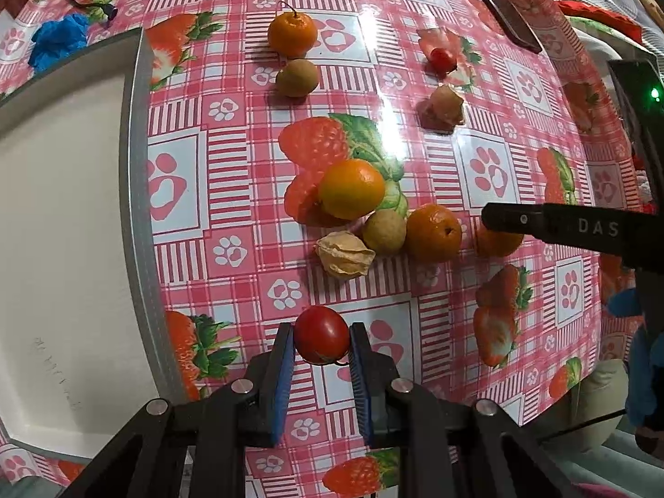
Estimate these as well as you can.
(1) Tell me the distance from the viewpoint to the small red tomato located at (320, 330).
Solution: 0.113 m.
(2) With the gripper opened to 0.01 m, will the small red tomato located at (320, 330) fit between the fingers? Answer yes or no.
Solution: No.
